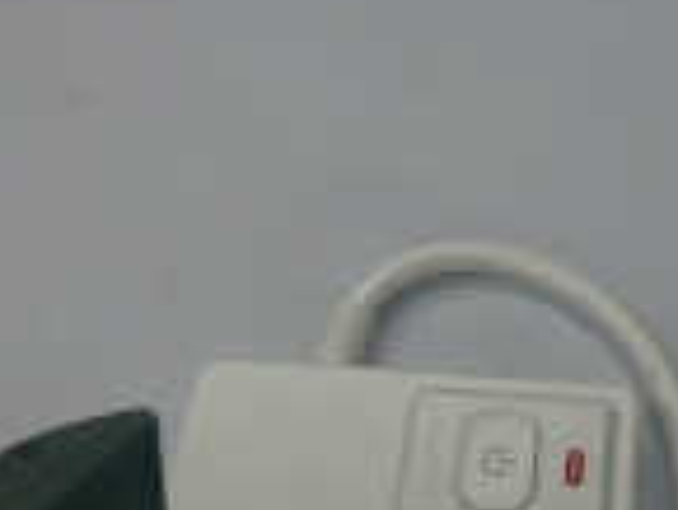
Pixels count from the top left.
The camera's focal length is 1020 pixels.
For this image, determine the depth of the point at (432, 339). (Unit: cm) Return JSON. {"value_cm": 22}
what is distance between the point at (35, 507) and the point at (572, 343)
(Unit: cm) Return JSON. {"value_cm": 16}
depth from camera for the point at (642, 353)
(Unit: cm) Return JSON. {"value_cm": 21}
